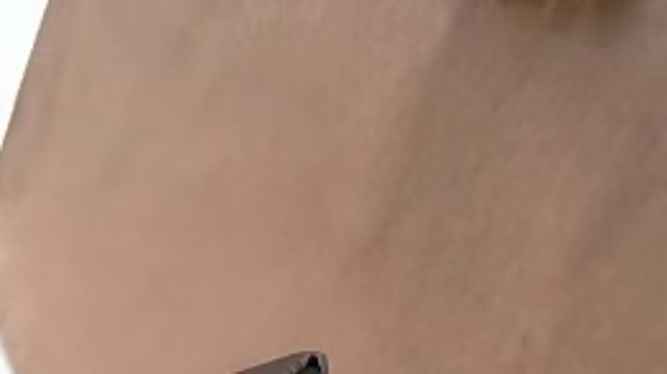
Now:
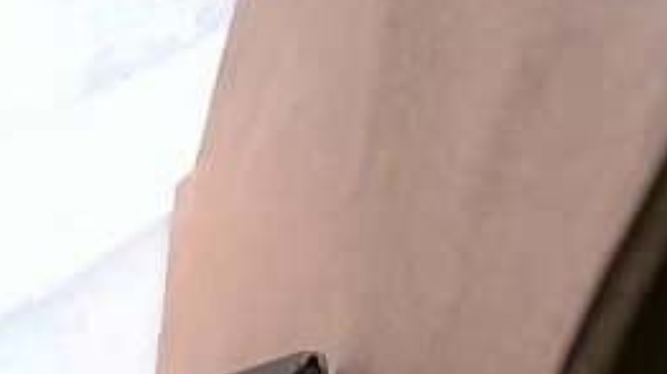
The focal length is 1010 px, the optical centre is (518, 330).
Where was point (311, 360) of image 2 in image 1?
on the gripper
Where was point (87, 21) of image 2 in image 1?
out of view
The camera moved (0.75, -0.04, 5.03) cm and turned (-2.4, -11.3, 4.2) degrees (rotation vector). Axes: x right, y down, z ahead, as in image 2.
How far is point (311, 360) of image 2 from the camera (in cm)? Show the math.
In image 1: it moves with the camera, so can't triangulate
Depth by eye: about 9.9 cm
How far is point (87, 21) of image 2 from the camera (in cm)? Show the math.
In image 1: out of view, so can't triangulate
Depth by eye: about 33.1 cm
